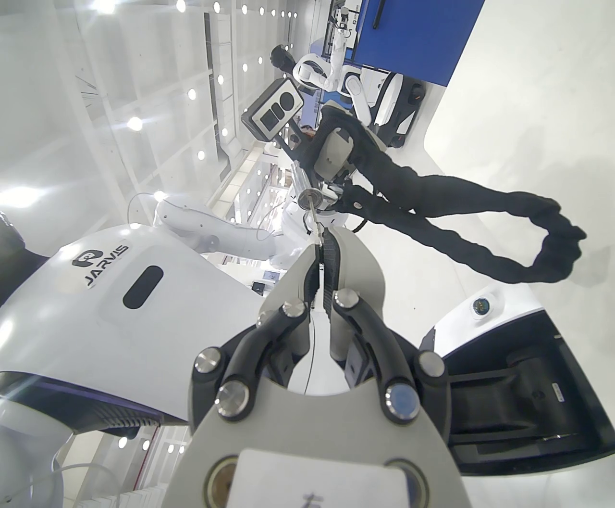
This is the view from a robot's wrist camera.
<question>Tell me the distance from the camera to point column 181, row 280. Use meters. Use a full sentence.</question>
<answer>From the look of it, point column 181, row 280 is 0.37 metres from the camera.</answer>
<question>For the log: distance between point column 178, row 98 and point column 69, row 119, in meters? Use a full sentence.</question>
<answer>Point column 69, row 119 lies at a distance from point column 178, row 98 of about 1.83 metres.</answer>
<question>Determine the distance from point column 201, row 138 to point column 527, row 360. Use meters. Use a full sentence.</question>
<answer>Taking depth into account, point column 201, row 138 and point column 527, row 360 are 5.46 metres apart.</answer>
<question>I'm trying to figure out how much farther back point column 69, row 119 is than point column 527, row 360. Any idea, in meters? Use a full sentence.</question>
<answer>The distance from the camera to point column 69, row 119 exceeds that to point column 527, row 360 by 1.83 metres.</answer>
<question>Is it point column 165, row 440 or point column 298, row 47 that's farther from the camera? Use a full sentence.</question>
<answer>Of point column 165, row 440 and point column 298, row 47, the more remote from the camera is point column 298, row 47.</answer>
<question>Which is closest to the camera between point column 178, row 98 and point column 201, row 138? Use a full sentence.</question>
<answer>Between point column 178, row 98 and point column 201, row 138, the one closer to the camera is point column 178, row 98.</answer>
